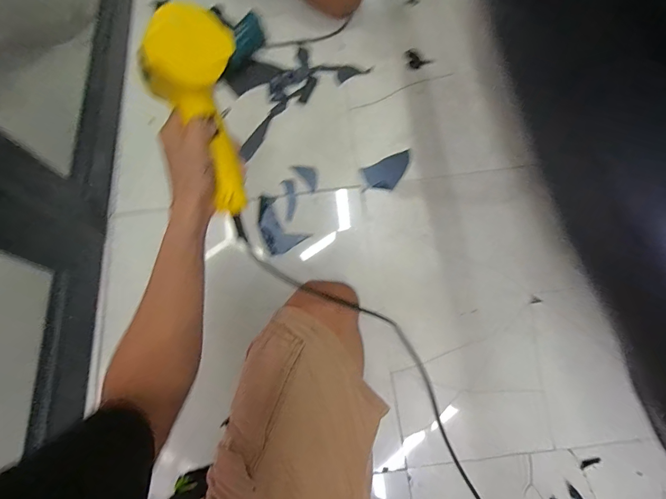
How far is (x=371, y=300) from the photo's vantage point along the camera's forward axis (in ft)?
2.510

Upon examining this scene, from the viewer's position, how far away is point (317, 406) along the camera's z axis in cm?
43.4

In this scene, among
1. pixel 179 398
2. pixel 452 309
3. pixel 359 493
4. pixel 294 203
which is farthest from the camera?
pixel 294 203

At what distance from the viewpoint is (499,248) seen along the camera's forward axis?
768 millimetres

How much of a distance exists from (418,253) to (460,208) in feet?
0.468

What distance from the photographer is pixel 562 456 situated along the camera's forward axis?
2.157 feet

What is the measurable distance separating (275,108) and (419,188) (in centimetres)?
43.4

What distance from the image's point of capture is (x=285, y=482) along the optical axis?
1.304 feet

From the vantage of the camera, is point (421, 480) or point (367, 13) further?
point (367, 13)

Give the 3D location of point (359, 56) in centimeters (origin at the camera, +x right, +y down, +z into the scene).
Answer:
(7.2, -52.8, 97.7)

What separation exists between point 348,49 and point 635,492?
114.0 centimetres

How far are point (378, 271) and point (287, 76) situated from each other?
1.941 ft

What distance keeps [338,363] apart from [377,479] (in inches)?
13.85

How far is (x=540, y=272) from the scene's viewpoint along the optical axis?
73.6 cm

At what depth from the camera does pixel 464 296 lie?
761 mm

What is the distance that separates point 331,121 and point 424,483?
829mm

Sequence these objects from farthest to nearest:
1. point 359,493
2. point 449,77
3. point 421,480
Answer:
point 449,77
point 421,480
point 359,493

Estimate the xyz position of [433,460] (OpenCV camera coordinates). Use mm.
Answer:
(189, 395, 669)

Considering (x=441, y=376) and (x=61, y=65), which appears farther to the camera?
(x=61, y=65)

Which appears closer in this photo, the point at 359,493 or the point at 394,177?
the point at 359,493

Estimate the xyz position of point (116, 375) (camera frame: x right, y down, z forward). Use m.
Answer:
(-0.207, 0.120, 0.339)

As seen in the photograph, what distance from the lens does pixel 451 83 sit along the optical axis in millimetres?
963

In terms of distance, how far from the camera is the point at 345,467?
1.405ft
